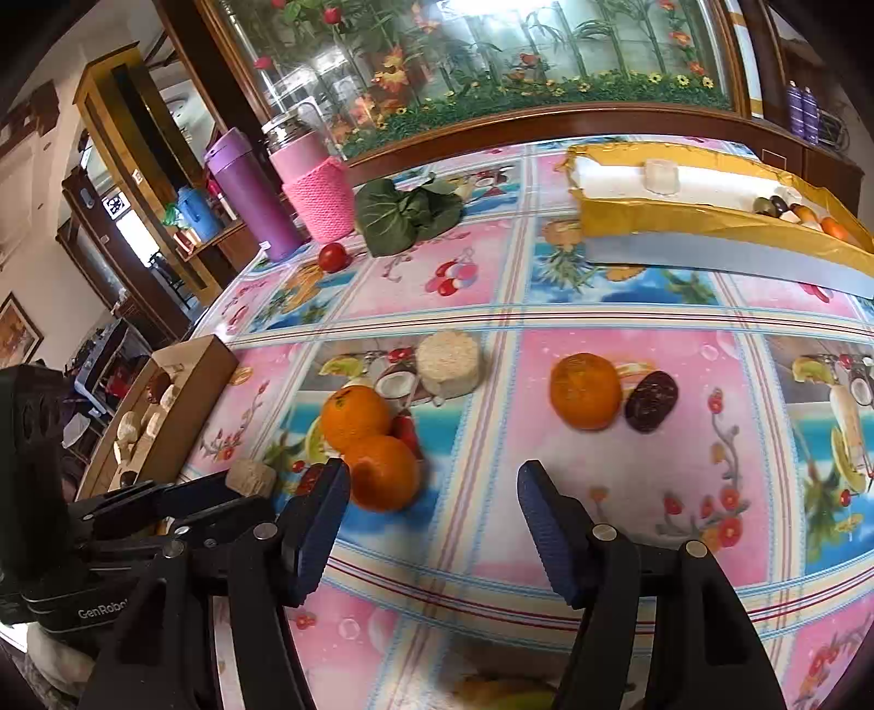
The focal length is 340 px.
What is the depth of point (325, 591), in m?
0.123
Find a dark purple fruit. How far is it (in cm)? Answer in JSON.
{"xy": [651, 402], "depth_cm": 11.3}
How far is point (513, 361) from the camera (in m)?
0.170
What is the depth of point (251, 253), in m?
1.422
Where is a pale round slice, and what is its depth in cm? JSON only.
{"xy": [449, 364], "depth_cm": 15.6}
